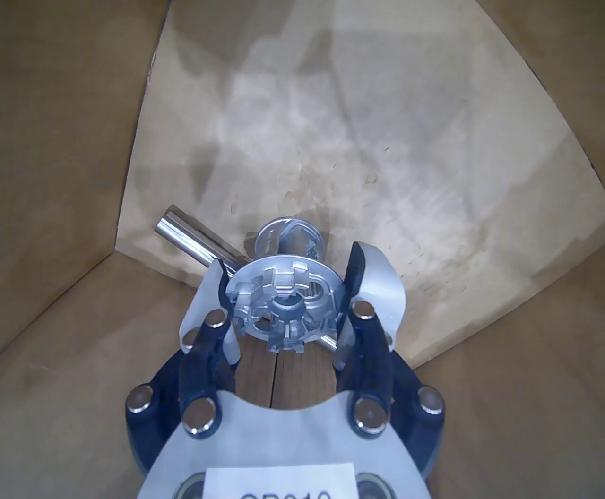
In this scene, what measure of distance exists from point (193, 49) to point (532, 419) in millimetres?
286

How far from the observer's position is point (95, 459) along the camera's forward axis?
94 mm

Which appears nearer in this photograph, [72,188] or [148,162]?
[72,188]

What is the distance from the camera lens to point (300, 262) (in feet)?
0.31

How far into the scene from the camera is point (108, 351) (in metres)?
0.12

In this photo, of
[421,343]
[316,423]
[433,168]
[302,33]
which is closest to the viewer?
[316,423]

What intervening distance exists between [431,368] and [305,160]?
21.9 centimetres

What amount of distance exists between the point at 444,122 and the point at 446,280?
110 mm

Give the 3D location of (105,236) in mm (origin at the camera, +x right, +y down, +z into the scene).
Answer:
(-125, -12, 144)

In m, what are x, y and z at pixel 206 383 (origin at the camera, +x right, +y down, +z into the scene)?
(-0.027, 0.037, 0.066)

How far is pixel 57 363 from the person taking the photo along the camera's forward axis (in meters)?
0.11

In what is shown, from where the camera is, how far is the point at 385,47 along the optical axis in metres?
0.10

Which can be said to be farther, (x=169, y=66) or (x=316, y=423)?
(x=169, y=66)

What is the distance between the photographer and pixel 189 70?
0.10m

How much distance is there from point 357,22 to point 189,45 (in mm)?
76

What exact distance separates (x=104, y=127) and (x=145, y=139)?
0.94 inches

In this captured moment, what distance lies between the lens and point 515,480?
0.13 metres

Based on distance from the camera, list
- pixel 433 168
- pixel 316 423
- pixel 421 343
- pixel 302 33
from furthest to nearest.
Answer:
pixel 421 343 → pixel 433 168 → pixel 302 33 → pixel 316 423

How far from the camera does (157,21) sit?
9.0 cm

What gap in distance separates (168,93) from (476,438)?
293 mm

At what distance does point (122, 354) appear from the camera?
127 mm

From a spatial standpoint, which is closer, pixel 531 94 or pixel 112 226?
pixel 531 94

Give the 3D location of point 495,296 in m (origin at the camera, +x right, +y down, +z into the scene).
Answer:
(0.153, 0.032, 0.173)
